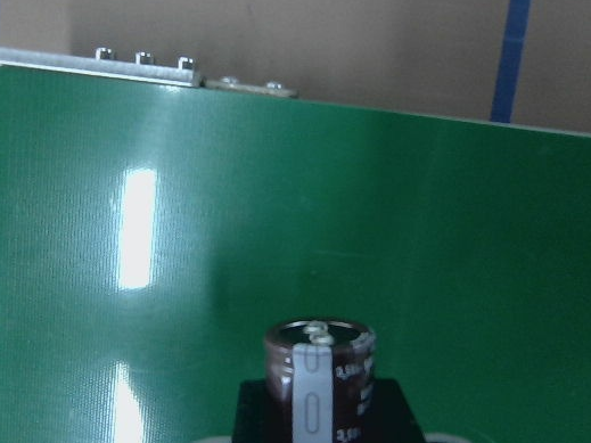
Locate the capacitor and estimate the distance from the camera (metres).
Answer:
(317, 398), 0.129 metres

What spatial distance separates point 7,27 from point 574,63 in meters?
0.269

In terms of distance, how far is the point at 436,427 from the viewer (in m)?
0.203

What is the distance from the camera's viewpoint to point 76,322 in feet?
0.633

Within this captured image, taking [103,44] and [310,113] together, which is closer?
[310,113]

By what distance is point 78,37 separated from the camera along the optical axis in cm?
24.4

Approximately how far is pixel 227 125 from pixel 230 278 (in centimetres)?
5.5

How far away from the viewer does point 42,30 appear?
243 millimetres

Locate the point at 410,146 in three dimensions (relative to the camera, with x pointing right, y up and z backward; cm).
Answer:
(4.1, 2.7, -18.9)

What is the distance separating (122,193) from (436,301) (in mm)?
121

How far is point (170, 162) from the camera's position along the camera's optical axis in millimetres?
186

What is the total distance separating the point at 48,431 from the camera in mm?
197

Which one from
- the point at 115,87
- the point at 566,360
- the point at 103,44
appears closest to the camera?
the point at 115,87

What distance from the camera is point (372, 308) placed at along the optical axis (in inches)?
7.74

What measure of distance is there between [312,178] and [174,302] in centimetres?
6.8

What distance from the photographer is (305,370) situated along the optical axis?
5.08 inches

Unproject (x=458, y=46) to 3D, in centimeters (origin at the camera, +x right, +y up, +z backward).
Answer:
(7.7, 8.3, -25.2)
